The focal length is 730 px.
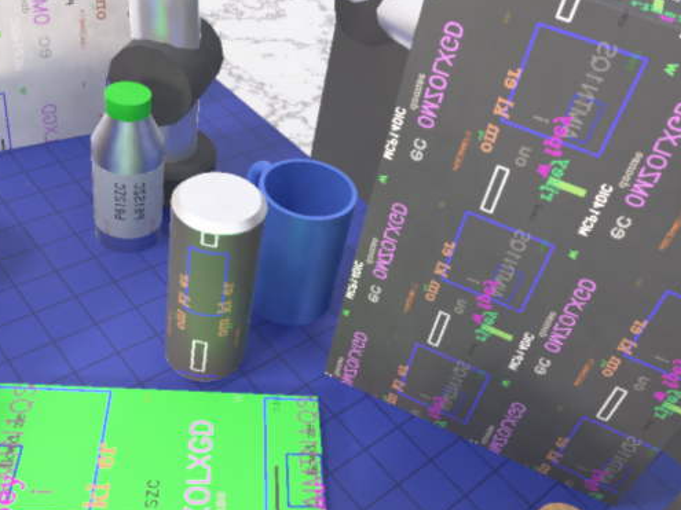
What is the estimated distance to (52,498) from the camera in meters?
0.386

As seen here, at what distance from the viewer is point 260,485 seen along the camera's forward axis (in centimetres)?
41.4

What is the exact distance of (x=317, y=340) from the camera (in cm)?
52.0

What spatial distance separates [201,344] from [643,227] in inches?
10.12

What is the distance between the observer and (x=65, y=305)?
1.643ft

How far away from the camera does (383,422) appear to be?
1.570 ft

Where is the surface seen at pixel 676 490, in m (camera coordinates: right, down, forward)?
(0.217, 0.152, 0.482)

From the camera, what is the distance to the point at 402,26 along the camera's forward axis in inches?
22.70

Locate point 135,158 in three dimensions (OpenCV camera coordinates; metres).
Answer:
(-0.139, -0.065, 0.494)

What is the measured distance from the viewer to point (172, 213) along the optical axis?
39.9 cm

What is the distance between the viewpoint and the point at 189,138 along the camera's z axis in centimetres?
57.9

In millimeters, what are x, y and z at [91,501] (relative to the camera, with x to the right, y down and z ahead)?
(-131, 130, 389)

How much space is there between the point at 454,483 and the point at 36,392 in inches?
10.10

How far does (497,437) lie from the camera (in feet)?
1.536
